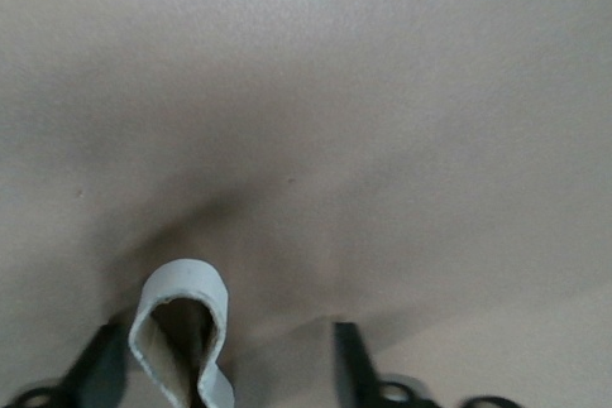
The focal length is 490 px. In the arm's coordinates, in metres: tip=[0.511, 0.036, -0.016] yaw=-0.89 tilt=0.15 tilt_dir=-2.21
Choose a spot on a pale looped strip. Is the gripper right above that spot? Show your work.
Pale looped strip: pixel (186, 353)
Going straight down, the gripper lands at: (228, 342)
Gap right in the image ≈ -0.012 m
Gap up in the image ≈ 0.004 m
Image right, in the arm's axes = (cos(yaw), sin(yaw)) = (cos(-0.89), sin(-0.89)) = (0.629, -0.777)
Image up, in the arm's axes = (-sin(yaw), cos(yaw)) = (0.777, 0.629)
Move = gap right × image right + gap up × image up = -0.012 × (0.629, -0.777) + 0.004 × (0.777, 0.629) = (-0.004, 0.012) m
Target = tip + move = (0.511, 0.036) + (-0.004, 0.012) = (0.507, 0.048) m
Distance to move = √((-0.004)² + 0.012²) = 0.013 m
Lined up (within 0.02 m)? 0.013 < 0.02, so yes
